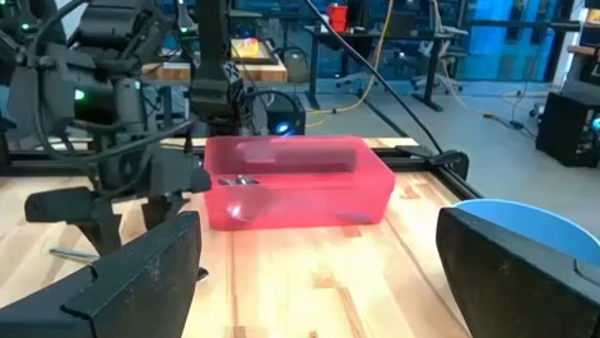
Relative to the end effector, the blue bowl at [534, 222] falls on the right.
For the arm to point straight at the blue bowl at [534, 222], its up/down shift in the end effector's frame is 0.17 m down.
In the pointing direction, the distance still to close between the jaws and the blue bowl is 0.31 m.
